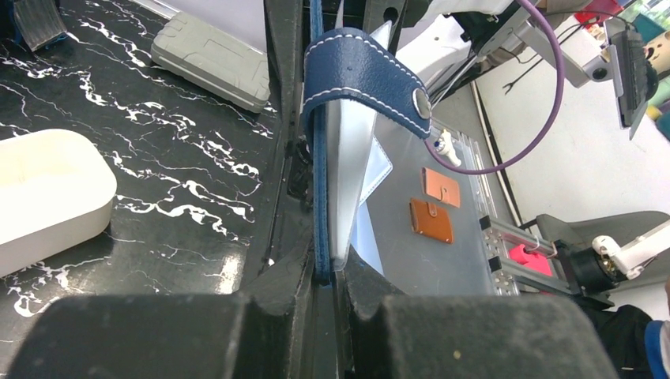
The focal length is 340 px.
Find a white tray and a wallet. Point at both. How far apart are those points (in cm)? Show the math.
White tray: pixel (57, 177), depth ≈ 40.5 cm
Wallet: pixel (431, 223), depth ≈ 70.7 cm
Gap across the image ≈ 54.5 cm
Depth gap = 70.7 - 40.5 = 30.2 cm
Straight-line distance = sqrt(gap across the image^2 + depth gap^2) = sqrt(54.5^2 + 30.2^2) = 62.3 cm
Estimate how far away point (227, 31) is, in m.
0.738
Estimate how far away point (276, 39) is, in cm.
17.5
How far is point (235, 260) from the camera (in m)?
0.468
